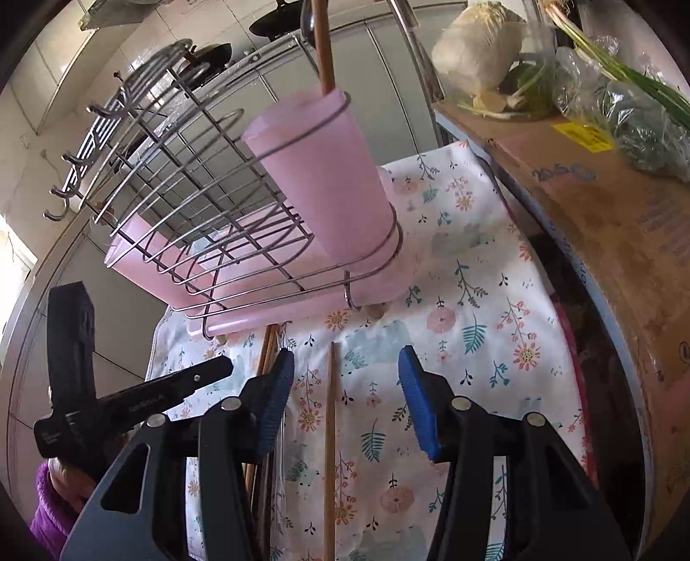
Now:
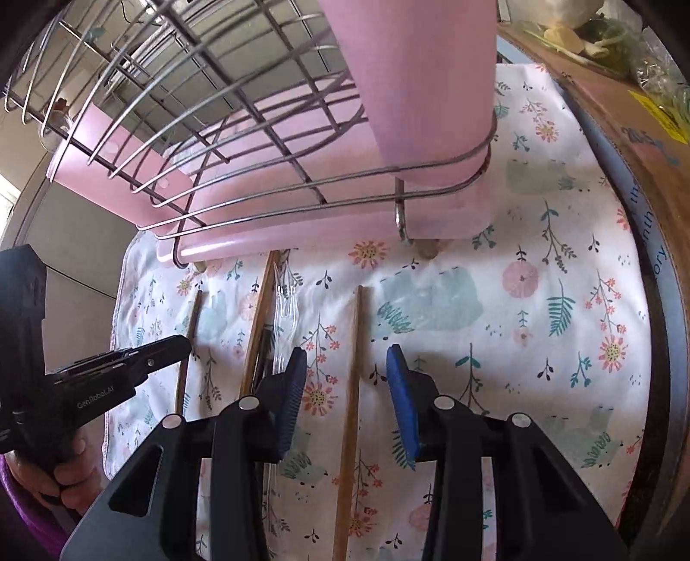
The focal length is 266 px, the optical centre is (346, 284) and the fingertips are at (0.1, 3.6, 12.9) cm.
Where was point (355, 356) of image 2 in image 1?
[331, 387]
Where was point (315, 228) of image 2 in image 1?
[299, 307]
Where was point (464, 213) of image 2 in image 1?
[387, 284]
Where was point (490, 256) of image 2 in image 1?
[418, 309]
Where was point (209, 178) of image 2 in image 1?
[227, 278]
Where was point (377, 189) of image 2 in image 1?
[334, 278]
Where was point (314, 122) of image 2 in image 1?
[294, 234]
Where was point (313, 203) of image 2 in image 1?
[296, 291]
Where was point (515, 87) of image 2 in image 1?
[444, 169]
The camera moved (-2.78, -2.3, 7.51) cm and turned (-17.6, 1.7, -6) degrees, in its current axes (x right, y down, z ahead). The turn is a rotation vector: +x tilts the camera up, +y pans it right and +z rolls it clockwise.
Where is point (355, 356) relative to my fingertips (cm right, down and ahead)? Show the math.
Match in image 1: (331, 387)
Lens distortion: too large to triangulate
Estimated depth ≈ 13.8 cm
Right of the camera = (x - centre x) · depth / focal length = (355 - 346) · 13.8 / 266 = 0.5 cm
Down from the camera = (y - centre y) · depth / focal length = (356 - 284) · 13.8 / 266 = 3.7 cm
From the fingertips = (right, down, depth) - fingertips = (0.5, 3.7, 13.8) - (0.1, 3.6, 12.9) = (0.4, 0.1, 0.9) cm
Between the fingers? maybe
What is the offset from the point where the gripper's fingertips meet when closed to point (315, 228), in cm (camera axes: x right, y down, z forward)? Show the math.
Match in image 1: (299, 307)
Lens distortion: small
Without the rotation = (299, 307) rotated by (17.6, -1.7, 6) degrees = (292, 219)
Parallax in x = 292 - 315 = -23 px
Pixels from centre = 292 - 346 = -54 px
Depth = (focal length · move right - pixels from centre · move ahead) / parallax = (266 · (-2.78) - (-54) · 7.51) / (-23) = (-739.48 - (-405.54)) / (-23) = -333.94 / (-23) = 14.5 cm
Right of the camera = (x - centre x) · depth / focal length = (315 - 346) · 14.5 / 266 = -1.7 cm
Down from the camera = (y - centre y) · depth / focal length = (228 - 284) · 14.5 / 266 = -3.1 cm
From the fingertips = (right, down, depth) - fingertips = (-1.7, -3.1, 14.5) - (0.1, 3.6, 12.9) = (-1.8, -6.7, 1.6) cm
Between the fingers? no
